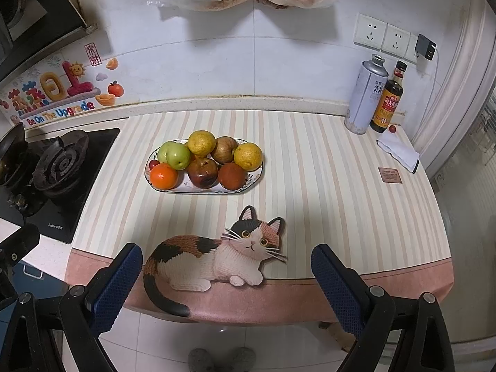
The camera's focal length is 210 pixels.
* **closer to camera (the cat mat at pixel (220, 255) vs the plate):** the cat mat
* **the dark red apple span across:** 6 cm
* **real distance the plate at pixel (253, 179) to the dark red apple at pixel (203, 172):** 11 cm
